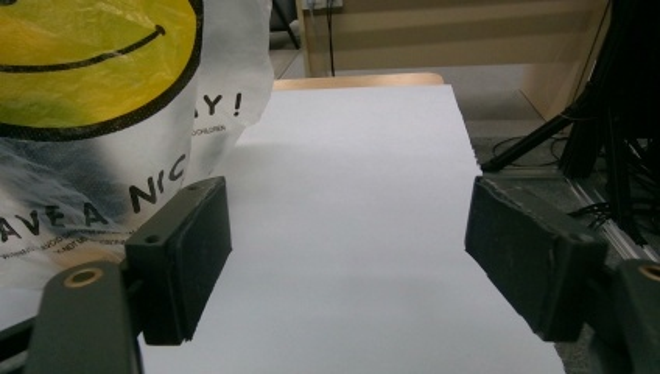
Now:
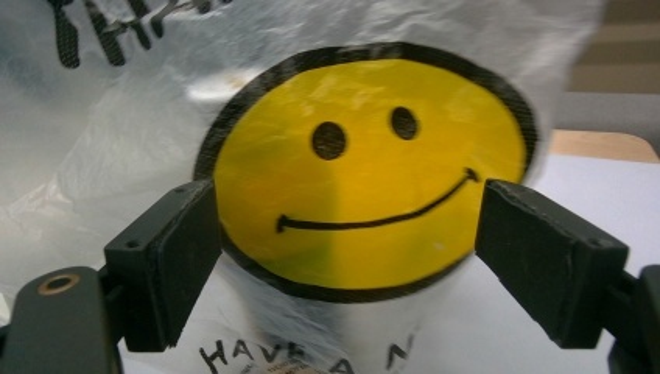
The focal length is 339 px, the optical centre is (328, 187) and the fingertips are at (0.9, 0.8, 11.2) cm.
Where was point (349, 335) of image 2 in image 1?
[88, 172]
